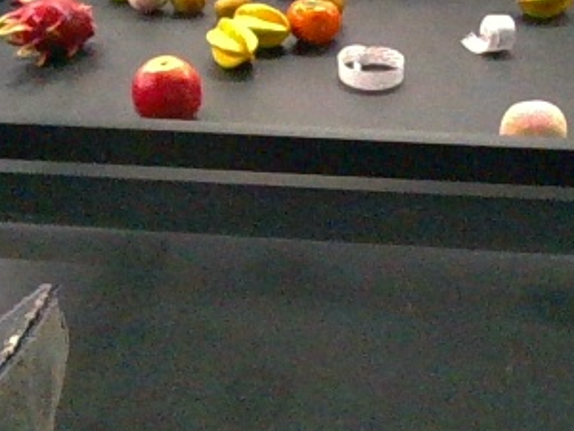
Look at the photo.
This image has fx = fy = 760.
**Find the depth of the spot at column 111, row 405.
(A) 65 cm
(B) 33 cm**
A

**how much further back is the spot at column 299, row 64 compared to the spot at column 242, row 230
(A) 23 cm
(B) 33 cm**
B

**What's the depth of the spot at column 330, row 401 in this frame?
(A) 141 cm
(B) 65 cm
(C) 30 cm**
B

